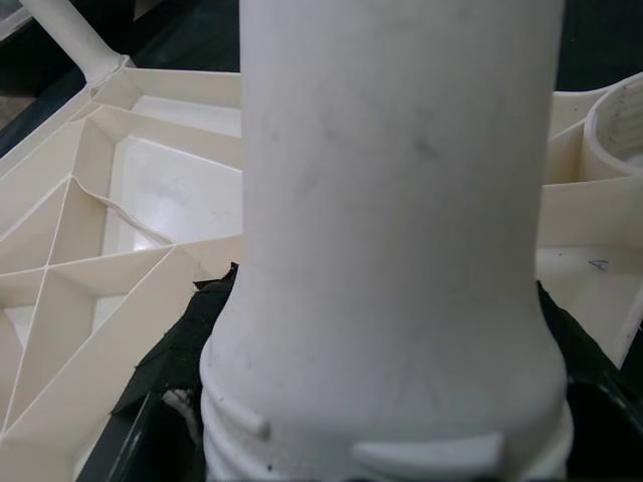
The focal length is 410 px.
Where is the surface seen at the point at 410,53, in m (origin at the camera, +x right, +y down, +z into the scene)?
(0.010, -0.022, 0.050)

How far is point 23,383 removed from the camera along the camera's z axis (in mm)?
190

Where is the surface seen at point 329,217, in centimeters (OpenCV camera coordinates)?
(0.0, -0.3, 5.5)

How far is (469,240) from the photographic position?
0.055 metres

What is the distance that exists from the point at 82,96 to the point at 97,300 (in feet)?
0.935

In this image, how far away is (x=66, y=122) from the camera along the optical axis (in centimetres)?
40.6

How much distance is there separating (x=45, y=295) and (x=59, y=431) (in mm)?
80

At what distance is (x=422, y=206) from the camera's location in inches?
2.08

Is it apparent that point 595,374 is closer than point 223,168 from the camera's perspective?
Yes

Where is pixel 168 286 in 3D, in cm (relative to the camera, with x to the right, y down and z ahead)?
(-7.5, 2.3, 19.5)

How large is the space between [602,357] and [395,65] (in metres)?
0.057

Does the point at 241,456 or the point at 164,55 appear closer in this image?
the point at 241,456

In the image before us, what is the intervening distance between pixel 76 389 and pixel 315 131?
18.2 cm

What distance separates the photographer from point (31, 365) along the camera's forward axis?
19.7 cm

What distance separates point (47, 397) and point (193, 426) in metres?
0.152

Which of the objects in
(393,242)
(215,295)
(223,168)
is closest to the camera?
(393,242)

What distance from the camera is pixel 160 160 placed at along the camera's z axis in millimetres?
309

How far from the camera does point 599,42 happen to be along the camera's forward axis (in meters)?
0.203

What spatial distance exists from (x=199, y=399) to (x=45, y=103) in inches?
26.83

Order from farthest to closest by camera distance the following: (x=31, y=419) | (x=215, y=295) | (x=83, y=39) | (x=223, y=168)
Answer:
1. (x=83, y=39)
2. (x=223, y=168)
3. (x=31, y=419)
4. (x=215, y=295)

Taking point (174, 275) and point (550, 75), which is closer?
point (550, 75)

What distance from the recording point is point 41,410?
172 millimetres

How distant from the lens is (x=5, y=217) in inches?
14.10
